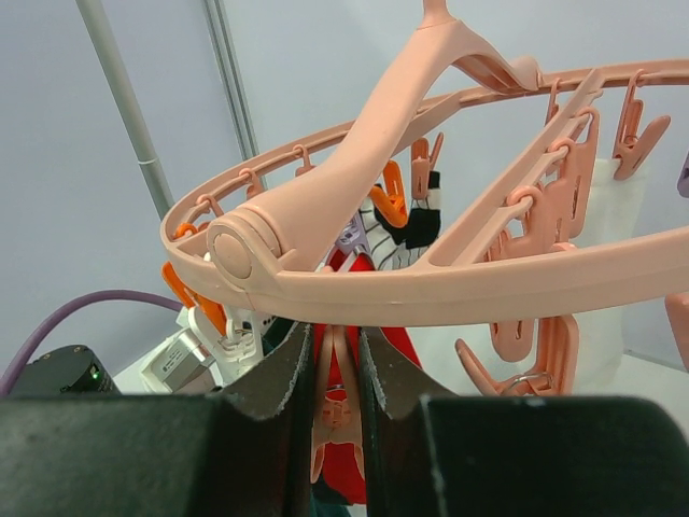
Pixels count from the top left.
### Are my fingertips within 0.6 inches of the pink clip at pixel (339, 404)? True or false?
false

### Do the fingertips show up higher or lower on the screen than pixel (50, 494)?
higher

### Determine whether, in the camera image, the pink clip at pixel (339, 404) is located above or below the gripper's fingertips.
below

